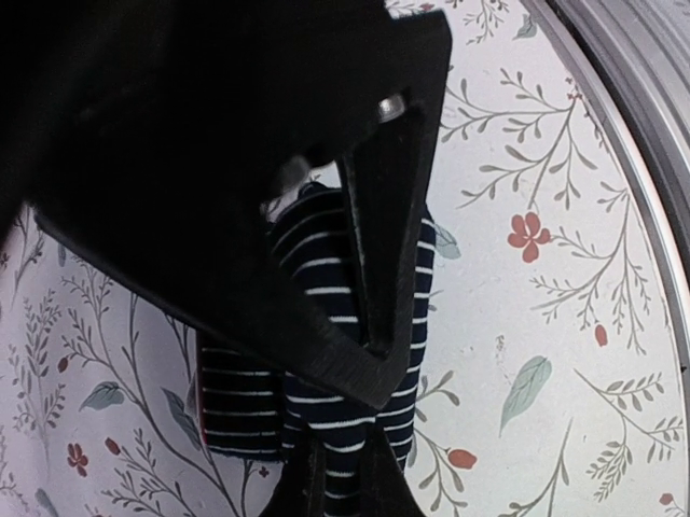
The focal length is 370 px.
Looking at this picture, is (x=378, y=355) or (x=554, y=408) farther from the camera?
(x=554, y=408)

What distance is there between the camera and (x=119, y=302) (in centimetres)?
14.5

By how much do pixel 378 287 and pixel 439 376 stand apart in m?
0.064

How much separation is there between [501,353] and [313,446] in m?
0.076

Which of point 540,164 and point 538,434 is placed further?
point 540,164

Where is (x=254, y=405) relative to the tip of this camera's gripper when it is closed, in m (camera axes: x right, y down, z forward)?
(-0.025, -0.008, 0.004)

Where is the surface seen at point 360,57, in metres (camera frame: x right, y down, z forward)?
(0.002, -0.024, 0.041)

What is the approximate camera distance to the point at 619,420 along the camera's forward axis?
0.341 ft

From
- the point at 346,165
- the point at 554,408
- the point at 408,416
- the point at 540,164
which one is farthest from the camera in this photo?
the point at 540,164

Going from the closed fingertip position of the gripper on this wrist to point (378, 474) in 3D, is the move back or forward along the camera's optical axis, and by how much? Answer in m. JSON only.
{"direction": "back", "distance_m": 0.027}

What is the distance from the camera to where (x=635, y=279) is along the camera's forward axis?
0.117m

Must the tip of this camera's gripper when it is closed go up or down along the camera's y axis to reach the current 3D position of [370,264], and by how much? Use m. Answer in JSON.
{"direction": "up", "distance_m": 0.050}

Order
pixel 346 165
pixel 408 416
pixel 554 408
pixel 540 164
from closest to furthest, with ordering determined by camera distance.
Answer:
pixel 346 165 → pixel 408 416 → pixel 554 408 → pixel 540 164

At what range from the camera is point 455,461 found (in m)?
0.111

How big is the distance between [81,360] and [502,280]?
7.41 inches

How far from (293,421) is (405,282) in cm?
4.4

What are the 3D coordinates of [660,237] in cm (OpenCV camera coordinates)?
(13.9, -0.7, 11.8)

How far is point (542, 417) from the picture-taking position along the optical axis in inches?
4.35

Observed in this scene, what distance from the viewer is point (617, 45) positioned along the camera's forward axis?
0.477 ft

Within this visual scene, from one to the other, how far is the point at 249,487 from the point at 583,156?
193 mm

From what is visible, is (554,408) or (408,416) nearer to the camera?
(408,416)

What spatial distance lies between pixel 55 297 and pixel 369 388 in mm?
174

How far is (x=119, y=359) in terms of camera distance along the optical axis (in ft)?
0.452

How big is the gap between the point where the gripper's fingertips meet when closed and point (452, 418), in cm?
4.4

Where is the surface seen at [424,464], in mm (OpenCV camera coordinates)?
(29, 74, 112)

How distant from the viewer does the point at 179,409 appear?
0.423 feet

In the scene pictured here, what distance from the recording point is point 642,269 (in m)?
0.117
